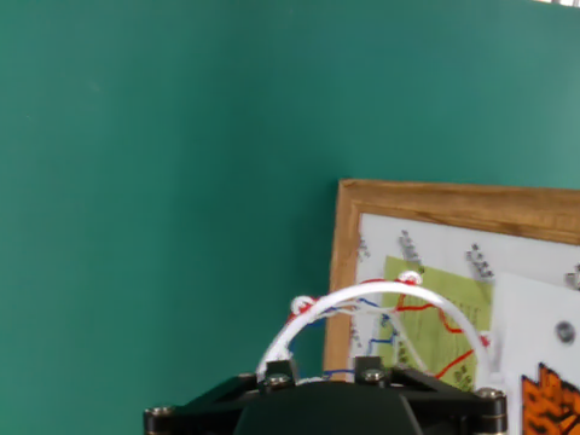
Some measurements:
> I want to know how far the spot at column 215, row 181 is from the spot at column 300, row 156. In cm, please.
8.3 cm
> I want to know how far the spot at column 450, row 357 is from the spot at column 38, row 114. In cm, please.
40.8 cm
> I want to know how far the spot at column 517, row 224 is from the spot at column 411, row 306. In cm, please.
11.1 cm
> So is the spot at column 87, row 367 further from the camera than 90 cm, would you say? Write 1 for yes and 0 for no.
0
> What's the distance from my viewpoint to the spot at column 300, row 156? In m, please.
0.519 m
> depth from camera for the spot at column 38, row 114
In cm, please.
50.8 cm
